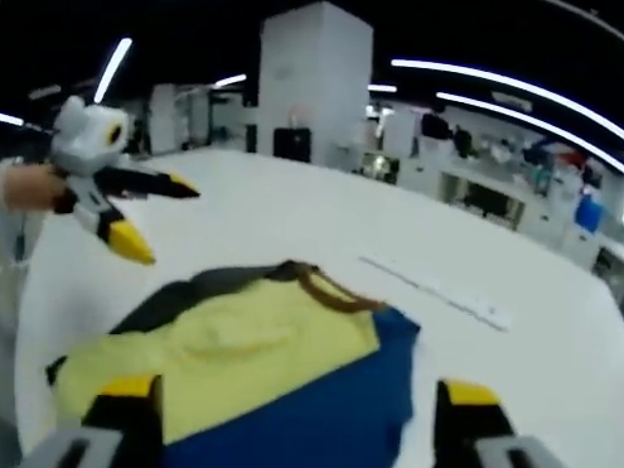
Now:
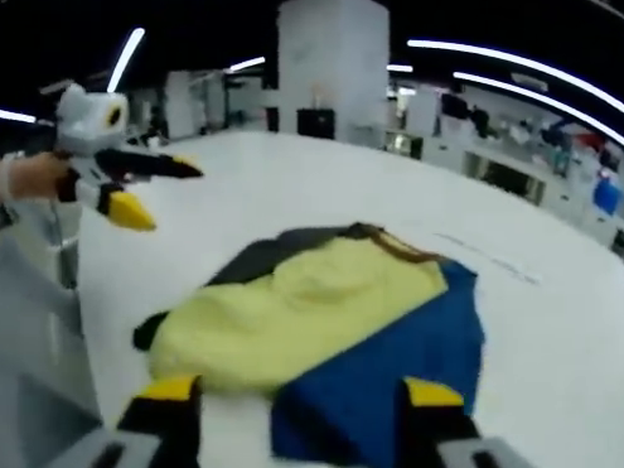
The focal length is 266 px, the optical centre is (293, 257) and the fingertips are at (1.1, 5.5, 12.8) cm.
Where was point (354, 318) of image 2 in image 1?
[256, 379]
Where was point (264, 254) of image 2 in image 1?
[171, 299]
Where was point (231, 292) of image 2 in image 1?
[123, 343]
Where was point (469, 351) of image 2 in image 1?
[385, 432]
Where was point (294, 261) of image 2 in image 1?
[201, 309]
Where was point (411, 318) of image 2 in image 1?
[328, 381]
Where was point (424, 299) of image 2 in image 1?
[349, 358]
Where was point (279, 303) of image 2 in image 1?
[169, 359]
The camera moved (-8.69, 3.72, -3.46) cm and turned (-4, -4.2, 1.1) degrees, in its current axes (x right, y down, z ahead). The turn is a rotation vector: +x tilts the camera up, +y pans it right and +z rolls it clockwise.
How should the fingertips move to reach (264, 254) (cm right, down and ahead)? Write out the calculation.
In image 1: (171, 299)
Lens distortion: too large to triangulate
Depth ≈ 36.3 cm
Right of the camera ≈ -4.1 cm
Down from the camera ≈ -0.5 cm
Offset = (right, down, depth) - fingertips = (-4.1, -0.5, 36.3) - (1.1, 5.5, 12.8) = (-5.2, -6.0, 23.5) cm
If I closed now, would that point be between the fingertips? no
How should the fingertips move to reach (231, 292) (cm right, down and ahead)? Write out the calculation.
In image 1: (123, 343)
Lens distortion: too large to triangulate
Depth ≈ 27.5 cm
Right of the camera ≈ -6.6 cm
Down from the camera ≈ 3.6 cm
Offset = (right, down, depth) - fingertips = (-6.6, 3.6, 27.5) - (1.1, 5.5, 12.8) = (-7.7, -1.9, 14.7) cm
If I closed now, would that point be between the fingertips? no
